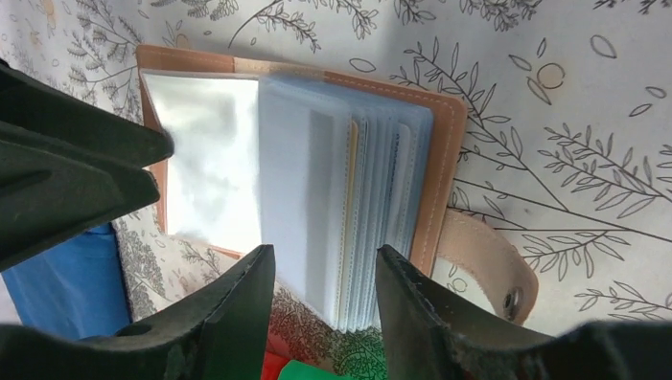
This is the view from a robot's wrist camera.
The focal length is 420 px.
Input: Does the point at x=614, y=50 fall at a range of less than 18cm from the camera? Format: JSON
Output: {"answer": true}
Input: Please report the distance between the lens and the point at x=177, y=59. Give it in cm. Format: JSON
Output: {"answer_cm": 20.0}
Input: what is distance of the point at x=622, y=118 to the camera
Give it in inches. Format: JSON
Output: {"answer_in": 4.6}
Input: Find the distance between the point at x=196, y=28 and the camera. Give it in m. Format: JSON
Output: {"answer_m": 0.200}
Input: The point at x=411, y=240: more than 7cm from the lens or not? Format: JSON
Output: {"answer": true}
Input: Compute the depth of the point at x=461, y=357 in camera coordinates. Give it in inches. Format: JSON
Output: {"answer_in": 2.1}
